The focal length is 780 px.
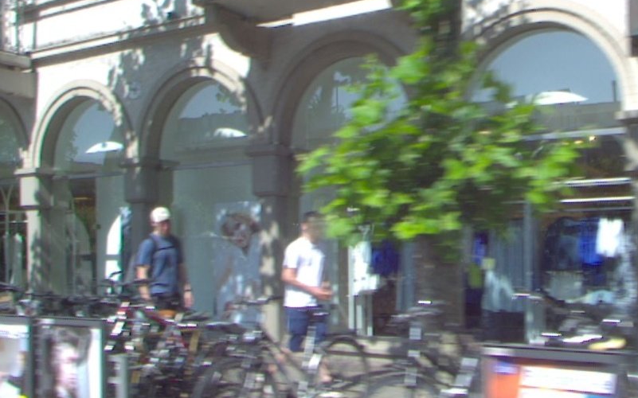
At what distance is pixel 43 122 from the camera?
1339 cm

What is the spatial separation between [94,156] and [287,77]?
5.12 meters

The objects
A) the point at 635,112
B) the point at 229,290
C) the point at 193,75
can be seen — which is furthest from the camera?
the point at 229,290

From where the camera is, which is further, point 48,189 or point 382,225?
point 48,189

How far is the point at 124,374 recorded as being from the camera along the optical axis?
17.1 feet

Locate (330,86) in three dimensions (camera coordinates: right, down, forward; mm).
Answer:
(193, -1465, 10758)

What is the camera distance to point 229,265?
40.9 feet

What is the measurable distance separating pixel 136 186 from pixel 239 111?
74.7 inches

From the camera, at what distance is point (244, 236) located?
1231 centimetres

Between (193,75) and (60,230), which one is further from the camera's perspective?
(60,230)

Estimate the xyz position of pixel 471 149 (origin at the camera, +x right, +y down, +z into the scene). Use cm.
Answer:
(96, -30, 489)

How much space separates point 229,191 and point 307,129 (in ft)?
8.27

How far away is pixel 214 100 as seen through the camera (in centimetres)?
1200

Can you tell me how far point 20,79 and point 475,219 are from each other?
1036 cm

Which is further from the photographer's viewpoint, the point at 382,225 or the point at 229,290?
the point at 229,290

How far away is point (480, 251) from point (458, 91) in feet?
15.3

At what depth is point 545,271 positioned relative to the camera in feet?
30.9

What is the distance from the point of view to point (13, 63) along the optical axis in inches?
518

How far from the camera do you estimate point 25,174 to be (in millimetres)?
13560

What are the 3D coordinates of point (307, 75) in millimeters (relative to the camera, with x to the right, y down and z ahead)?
(-130, -1535, 10342)

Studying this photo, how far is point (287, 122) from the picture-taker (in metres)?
10.6

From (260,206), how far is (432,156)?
7259 millimetres

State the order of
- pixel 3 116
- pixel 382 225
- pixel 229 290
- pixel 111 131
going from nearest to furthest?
pixel 382 225 → pixel 229 290 → pixel 111 131 → pixel 3 116
